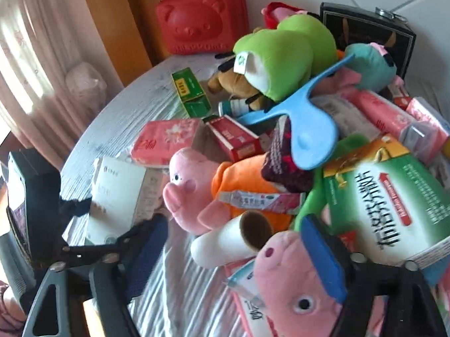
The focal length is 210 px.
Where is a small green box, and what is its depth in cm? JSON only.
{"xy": [191, 91], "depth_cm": 40.4}
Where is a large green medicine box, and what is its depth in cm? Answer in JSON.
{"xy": [391, 196], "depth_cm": 10.5}
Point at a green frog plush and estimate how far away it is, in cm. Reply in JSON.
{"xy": [282, 57], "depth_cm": 27.3}
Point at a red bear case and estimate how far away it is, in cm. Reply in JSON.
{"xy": [202, 20], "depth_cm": 50.1}
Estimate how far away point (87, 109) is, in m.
1.098
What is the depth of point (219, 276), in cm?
23.5
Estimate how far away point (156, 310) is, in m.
0.208
